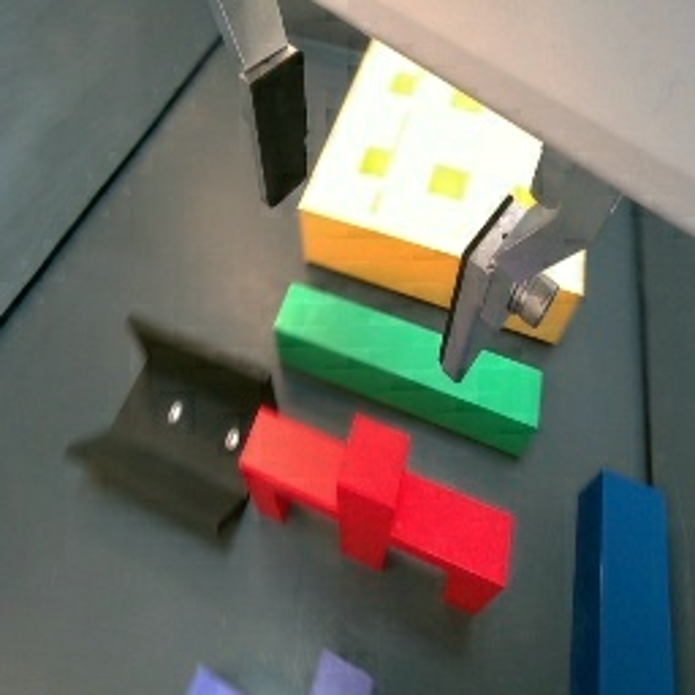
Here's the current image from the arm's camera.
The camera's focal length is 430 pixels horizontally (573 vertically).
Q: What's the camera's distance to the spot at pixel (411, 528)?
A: ~9.1 inches
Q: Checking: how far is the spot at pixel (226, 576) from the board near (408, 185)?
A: ~10.8 inches
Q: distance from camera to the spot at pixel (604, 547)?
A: ~10.0 inches
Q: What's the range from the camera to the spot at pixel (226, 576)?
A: ~11.3 inches
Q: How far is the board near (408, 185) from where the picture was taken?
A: ~14.6 inches
